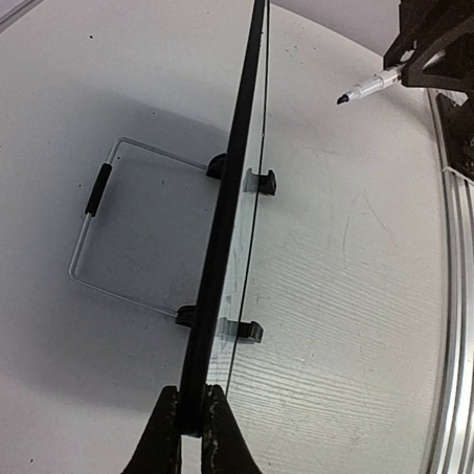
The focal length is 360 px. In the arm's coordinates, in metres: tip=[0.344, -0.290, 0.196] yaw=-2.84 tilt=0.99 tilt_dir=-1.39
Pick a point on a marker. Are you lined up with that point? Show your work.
Marker: pixel (388, 76)
Spot straight below the gripper: (196, 397)
Gap right in the image ≈ 0.110 m
Gap up in the image ≈ 0.154 m
Image right, in the arm's axes = (cos(yaw), sin(yaw)) = (cos(-2.84), sin(-2.84)) = (-0.955, -0.297)
Image up, in the arm's axes = (-sin(yaw), cos(yaw)) = (0.297, -0.955)
Move = gap right · image right + gap up · image up = 0.110 · (-0.955, -0.297) + 0.154 · (0.297, -0.955) = (-0.059, -0.180) m
Target = tip + move = (0.344, -0.290) + (-0.059, -0.180) = (0.285, -0.470) m
Distance to move = √((-0.059)² + (-0.180)²) = 0.189 m
Lined up (within 0.02 m)? 0.189 ≥ 0.02, so no
